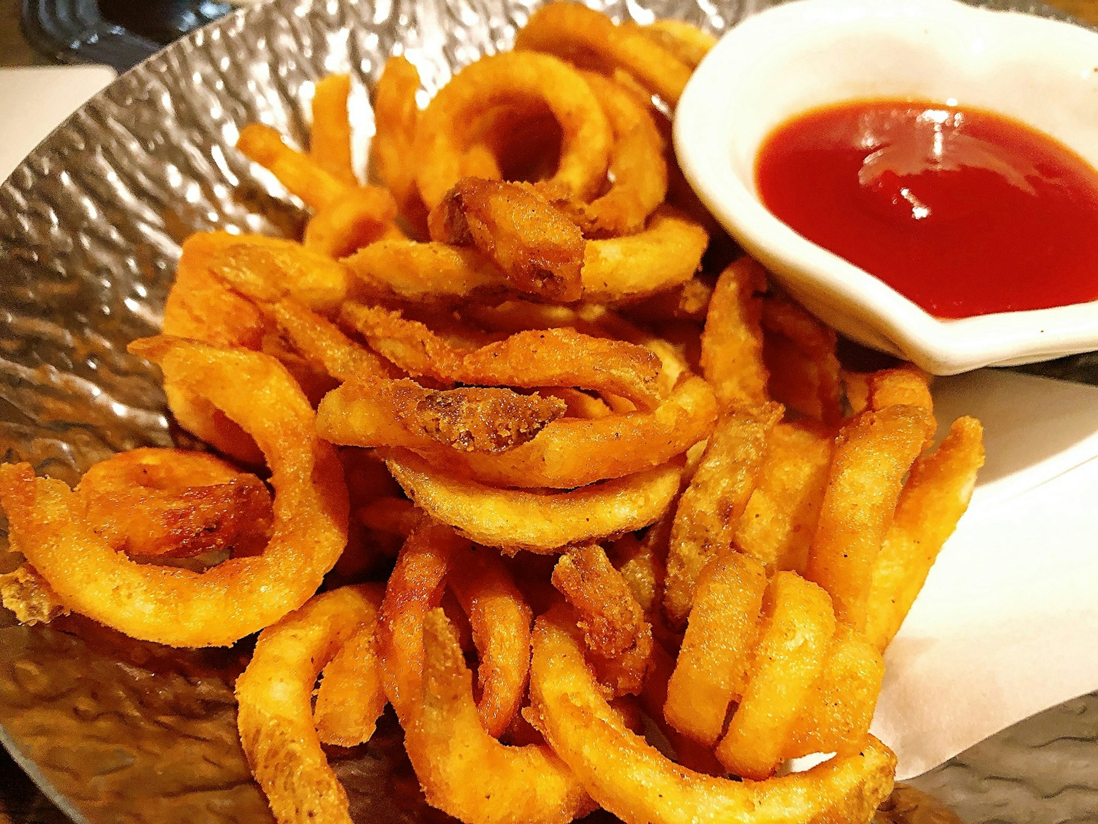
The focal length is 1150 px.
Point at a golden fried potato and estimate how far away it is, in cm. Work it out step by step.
Position in the image: (578, 443)
Edge pixels: (324, 436), (709, 430)
Span in the image = √((709 − 324)² + (436 − 430)²) = 385 px
True span ≈ 6.0 cm
Distance = focal length × true span ÷ span in the image = 1150 × 6.0 ÷ 385 = 17.9 cm
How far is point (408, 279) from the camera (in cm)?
20.0
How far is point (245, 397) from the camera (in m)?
0.20
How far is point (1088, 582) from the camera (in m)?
0.21
